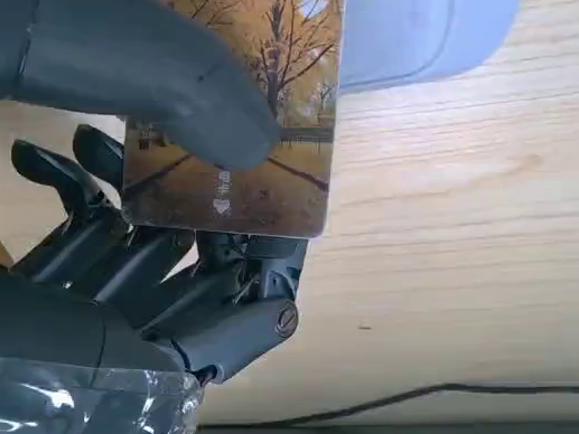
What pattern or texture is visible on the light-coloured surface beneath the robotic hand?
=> The surface displays a pale wood grain with fine streaks.
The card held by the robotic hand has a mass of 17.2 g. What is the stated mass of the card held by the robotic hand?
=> The stated mass of the card is 17.2 g.
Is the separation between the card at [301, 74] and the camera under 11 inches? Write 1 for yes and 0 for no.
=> 1
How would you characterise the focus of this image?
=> Slightly soft and blurry.
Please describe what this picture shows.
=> A dark robotic hand holds a card printed with an autumn tree scene above a light wooden surface, with a pale blue object and a dark cable also in view.
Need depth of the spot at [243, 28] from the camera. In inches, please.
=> 4.4 inches
